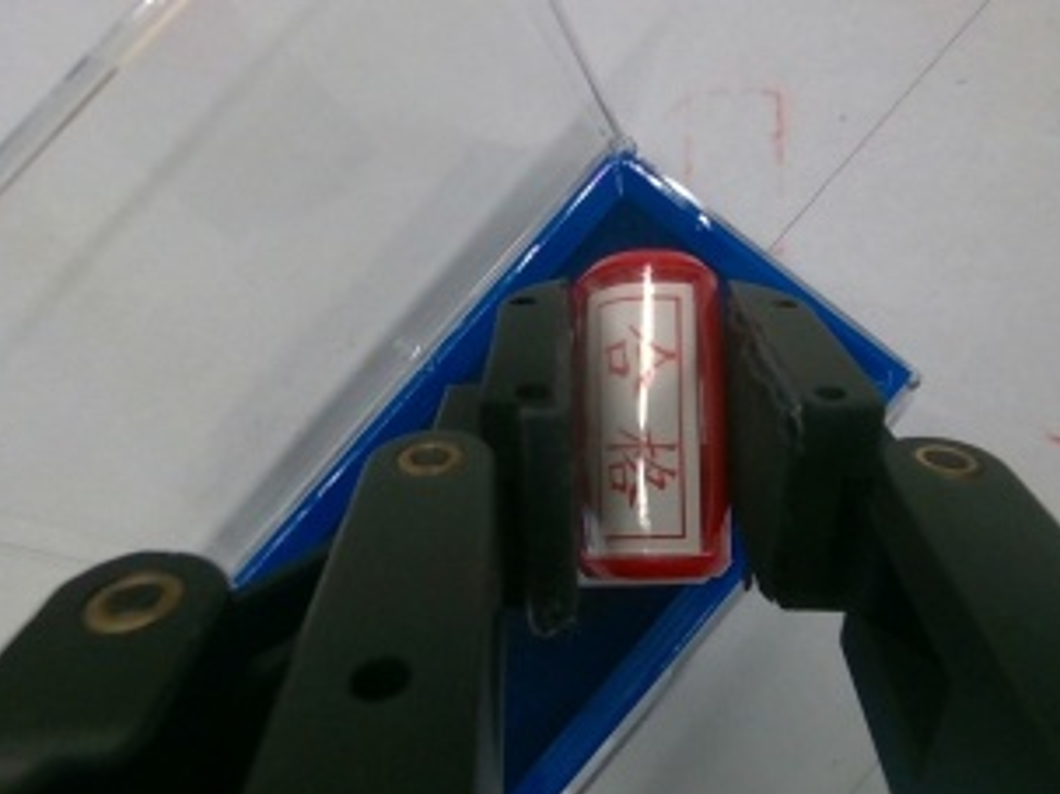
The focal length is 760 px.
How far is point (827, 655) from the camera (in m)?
0.17
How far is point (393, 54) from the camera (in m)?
0.20
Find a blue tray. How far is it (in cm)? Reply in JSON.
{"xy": [582, 676], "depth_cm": 15.9}
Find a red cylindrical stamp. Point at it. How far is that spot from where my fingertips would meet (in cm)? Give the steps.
Where the fingertips would meet: pixel (628, 387), depth ≈ 10.8 cm
Red cylindrical stamp: pixel (648, 320), depth ≈ 9.9 cm
Ahead = object depth - fingertip depth = 9.9 - 10.8 = -0.9 cm
Right of the fingertips ≈ 0.2 cm
Down from the fingertips ≈ -0.8 cm
Total distance = sqrt(ahead^2 + right^2 + down^2) = sqrt((-0.9)^2 + 0.2^2 + (-0.8)^2) = 1.2 cm
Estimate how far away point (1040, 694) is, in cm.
5.3
